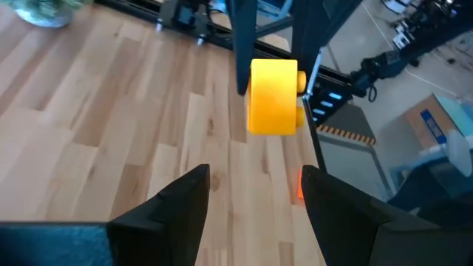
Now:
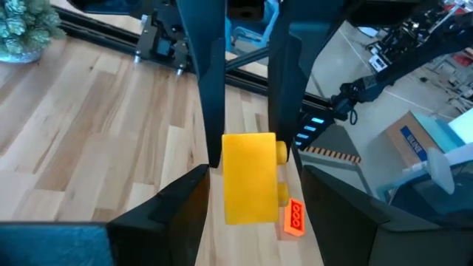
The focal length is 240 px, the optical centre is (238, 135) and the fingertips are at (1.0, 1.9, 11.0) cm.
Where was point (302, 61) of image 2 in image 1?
[327, 3]
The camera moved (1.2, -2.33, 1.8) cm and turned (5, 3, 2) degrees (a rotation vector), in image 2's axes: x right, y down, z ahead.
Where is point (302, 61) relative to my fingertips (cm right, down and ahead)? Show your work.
In image 1: (327, 3)
Lens distortion: small
Without the rotation = (327, 3) rotated by (-5, -3, -2) degrees = (306, 28)
Disparity in y = 28 − 61 = -33 px
Pixels from centre = 28 − 135 = -107 px
Depth = (focal length × move down − pixels from centre × move ahead) ÷ disparity = (240 × (-2.33) − (-107) × 1.8) ÷ (-33) = (-559.2 − (-192.6)) ÷ (-33) = -366.6 ÷ (-33) = 11.1 cm
Right of the camera = (x − centre x) × depth ÷ focal length = (302 − 238) × 11.1 ÷ 240 = 3.0 cm
Down from the camera = (y − centre y) × depth ÷ focal length = (61 − 135) × 11.1 ÷ 240 = -3.4 cm
Offset = (right, down, depth) − fingertips = (3.0, -3.4, 11.1) − (1.0, 1.9, 11.0) = (2.0, -5.3, 0.1) cm
Would the fingertips close on that exact spot? no
